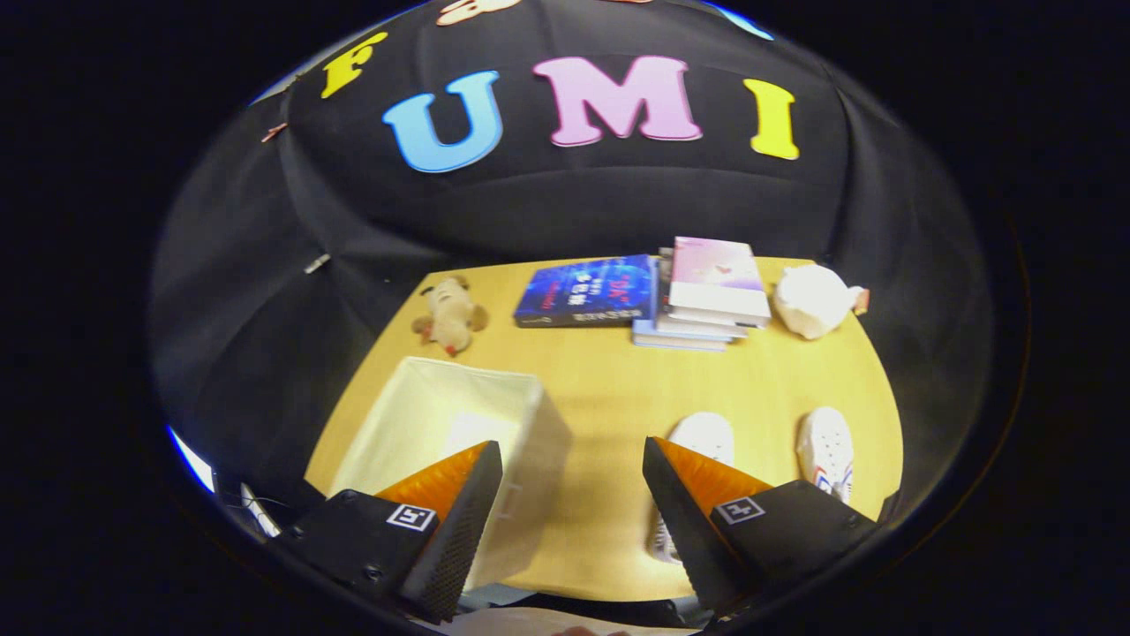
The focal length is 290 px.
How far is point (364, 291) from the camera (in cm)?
91.4
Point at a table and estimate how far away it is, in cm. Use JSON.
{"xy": [609, 389], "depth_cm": 44.2}
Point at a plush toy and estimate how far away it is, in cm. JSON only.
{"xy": [450, 317], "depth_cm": 57.7}
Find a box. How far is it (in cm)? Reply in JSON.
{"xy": [446, 424], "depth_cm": 39.8}
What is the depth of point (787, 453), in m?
0.283
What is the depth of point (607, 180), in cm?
61.7
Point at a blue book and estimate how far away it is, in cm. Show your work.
Pixel: (583, 291)
Edges: (518, 303), (658, 287)
Apparent span = √((658 − 518)² + (303 − 287)²) = 141 px
Real span ≈ 27.7 cm
Depth = focal length × real span ÷ apparent span = 290 × 27.7 ÷ 141 = 57.0 cm
